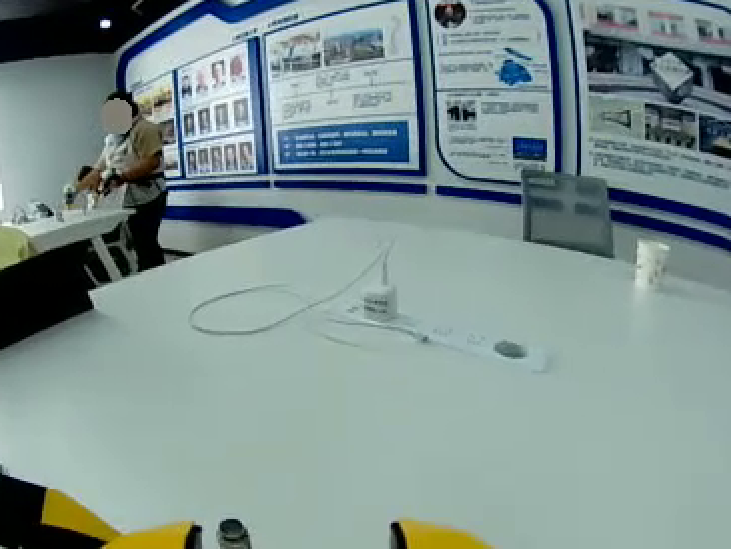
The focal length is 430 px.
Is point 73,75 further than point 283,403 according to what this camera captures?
Yes

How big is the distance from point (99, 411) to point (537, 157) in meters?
2.109

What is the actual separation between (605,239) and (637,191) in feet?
1.196

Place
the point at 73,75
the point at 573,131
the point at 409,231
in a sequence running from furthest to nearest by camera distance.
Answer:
1. the point at 73,75
2. the point at 573,131
3. the point at 409,231

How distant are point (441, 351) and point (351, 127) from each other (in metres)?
2.302

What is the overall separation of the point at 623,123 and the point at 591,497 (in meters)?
1.981

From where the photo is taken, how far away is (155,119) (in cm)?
365.0

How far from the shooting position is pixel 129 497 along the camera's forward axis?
225 mm

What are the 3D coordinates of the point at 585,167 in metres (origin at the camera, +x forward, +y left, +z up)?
(1.822, -1.087, 0.544)

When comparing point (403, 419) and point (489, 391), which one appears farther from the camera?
point (489, 391)

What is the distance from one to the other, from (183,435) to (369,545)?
0.589 ft

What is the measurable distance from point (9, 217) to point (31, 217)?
3.458 feet

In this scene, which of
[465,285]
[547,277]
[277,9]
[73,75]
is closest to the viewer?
[465,285]

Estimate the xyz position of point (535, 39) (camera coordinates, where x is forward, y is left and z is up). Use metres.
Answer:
(1.744, -0.882, 1.179)

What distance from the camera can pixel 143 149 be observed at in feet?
7.235

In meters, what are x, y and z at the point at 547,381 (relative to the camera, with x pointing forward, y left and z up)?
(0.385, -0.185, -0.100)

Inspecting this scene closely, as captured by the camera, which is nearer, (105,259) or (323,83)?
(105,259)

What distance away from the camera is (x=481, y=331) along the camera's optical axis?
1.631 feet

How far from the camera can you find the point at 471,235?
1049 millimetres

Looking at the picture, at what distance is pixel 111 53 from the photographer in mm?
3751

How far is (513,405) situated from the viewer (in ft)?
1.141

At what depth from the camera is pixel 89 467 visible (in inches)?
9.70

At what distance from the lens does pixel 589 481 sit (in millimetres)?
249
